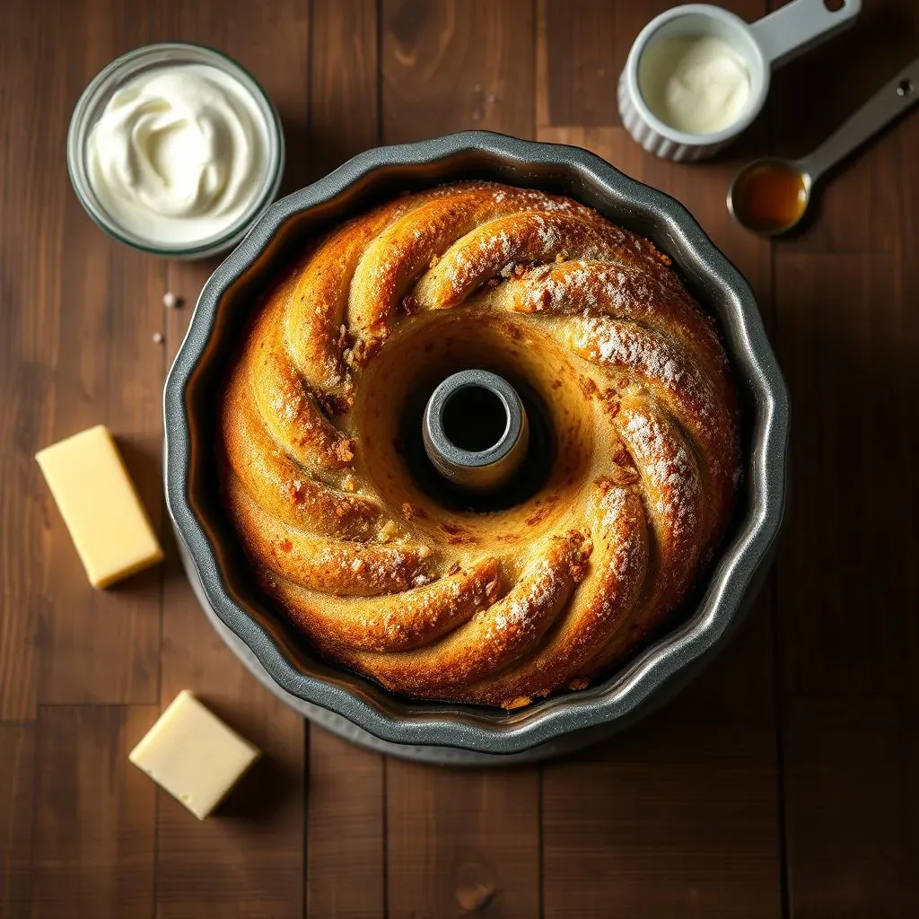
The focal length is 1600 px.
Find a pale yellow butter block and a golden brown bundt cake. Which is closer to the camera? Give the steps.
Pale yellow butter block: pixel (100, 505), depth ≈ 77.4 cm
Golden brown bundt cake: pixel (427, 542), depth ≈ 63.1 cm
Depths: 63.1 < 77.4
Closer: golden brown bundt cake
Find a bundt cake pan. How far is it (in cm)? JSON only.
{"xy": [229, 559], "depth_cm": 63.6}
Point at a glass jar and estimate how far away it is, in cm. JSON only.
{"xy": [97, 109], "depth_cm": 78.3}
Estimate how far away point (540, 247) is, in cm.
62.7
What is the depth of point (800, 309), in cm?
79.2
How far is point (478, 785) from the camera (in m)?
0.770
